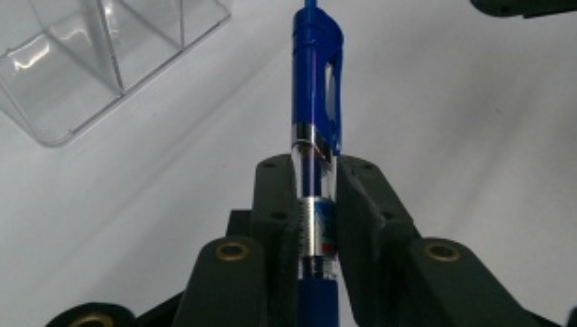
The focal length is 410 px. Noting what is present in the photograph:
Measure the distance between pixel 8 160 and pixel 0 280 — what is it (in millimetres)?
54

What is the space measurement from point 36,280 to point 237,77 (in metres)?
0.134

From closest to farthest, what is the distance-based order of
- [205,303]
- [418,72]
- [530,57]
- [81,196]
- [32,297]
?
[205,303], [32,297], [81,196], [418,72], [530,57]

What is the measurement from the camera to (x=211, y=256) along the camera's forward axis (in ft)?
0.233

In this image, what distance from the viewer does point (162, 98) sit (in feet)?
0.684

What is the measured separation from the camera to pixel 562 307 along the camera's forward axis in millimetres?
198

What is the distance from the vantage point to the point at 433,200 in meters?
0.211

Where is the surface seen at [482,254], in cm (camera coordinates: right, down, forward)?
(9.8, 4.6, 20.3)

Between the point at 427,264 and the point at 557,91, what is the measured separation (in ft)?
0.843

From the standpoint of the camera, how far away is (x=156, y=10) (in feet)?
0.600

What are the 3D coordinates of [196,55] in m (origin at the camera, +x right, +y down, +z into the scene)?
(-0.050, -0.058, 0.224)

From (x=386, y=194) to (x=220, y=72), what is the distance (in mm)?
155

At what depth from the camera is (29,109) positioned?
0.161 meters

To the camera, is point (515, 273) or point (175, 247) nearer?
point (175, 247)

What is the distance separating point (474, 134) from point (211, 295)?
21.5 cm

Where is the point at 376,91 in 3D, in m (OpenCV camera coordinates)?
(0.051, -0.041, 0.238)

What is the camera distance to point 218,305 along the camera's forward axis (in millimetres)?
60

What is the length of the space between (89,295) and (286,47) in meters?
0.164

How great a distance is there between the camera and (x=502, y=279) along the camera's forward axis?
0.652ft

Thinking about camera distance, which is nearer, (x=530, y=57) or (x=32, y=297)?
(x=32, y=297)

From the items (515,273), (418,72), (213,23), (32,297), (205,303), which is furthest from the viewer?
(418,72)

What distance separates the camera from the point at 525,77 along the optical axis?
0.876ft

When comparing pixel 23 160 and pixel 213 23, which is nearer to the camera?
pixel 23 160
